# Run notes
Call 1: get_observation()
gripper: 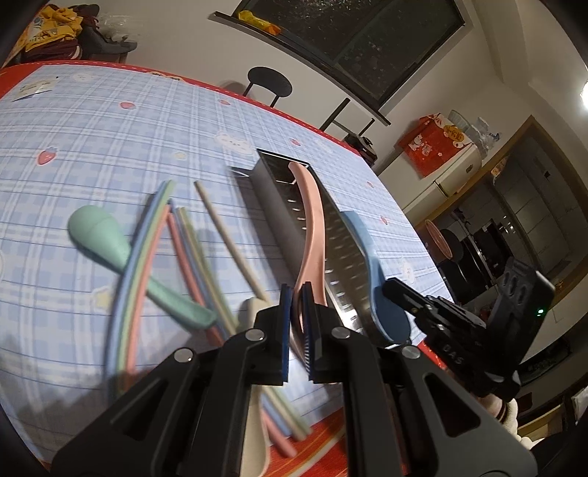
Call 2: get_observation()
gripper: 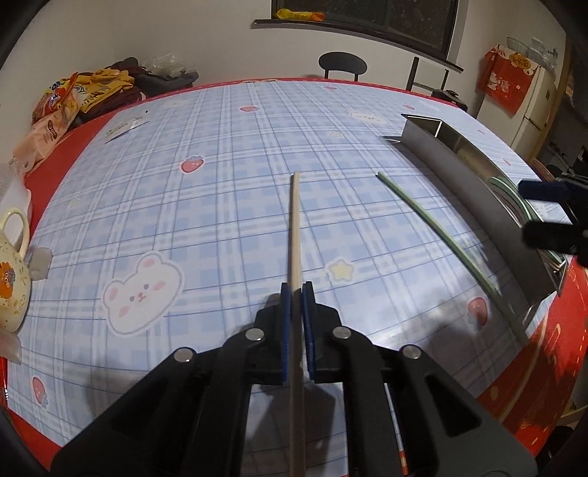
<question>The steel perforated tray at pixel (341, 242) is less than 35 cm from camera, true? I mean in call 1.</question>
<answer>Yep</answer>
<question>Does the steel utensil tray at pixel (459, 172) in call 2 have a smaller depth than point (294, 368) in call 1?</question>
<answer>Nope</answer>
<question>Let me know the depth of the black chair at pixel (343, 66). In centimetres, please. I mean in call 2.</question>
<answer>88.3</answer>
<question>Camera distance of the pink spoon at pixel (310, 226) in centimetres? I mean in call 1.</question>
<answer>13.2</answer>
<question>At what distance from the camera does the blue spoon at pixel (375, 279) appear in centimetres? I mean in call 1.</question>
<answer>20.2</answer>
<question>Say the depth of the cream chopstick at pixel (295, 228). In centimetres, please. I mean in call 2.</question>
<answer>16.2</answer>
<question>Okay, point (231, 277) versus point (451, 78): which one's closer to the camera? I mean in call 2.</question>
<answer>point (231, 277)</answer>
